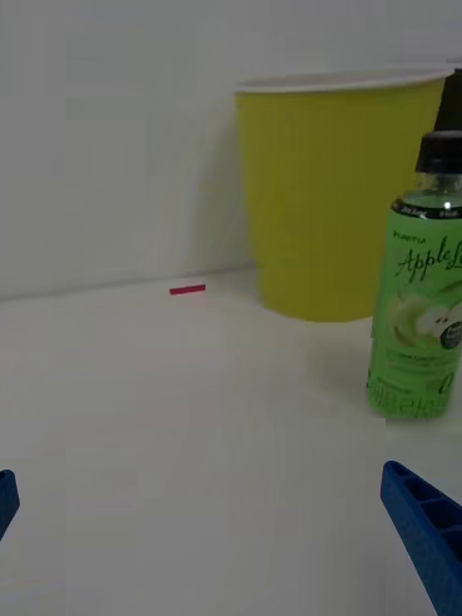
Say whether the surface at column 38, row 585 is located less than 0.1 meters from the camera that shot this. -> no
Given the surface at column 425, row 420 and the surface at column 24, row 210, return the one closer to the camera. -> surface at column 425, row 420
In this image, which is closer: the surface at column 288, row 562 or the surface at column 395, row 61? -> surface at column 288, row 562
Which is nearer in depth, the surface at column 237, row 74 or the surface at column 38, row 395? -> surface at column 38, row 395
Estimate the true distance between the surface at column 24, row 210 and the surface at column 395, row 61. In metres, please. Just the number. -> 0.471
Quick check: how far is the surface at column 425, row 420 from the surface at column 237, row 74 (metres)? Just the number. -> 0.419
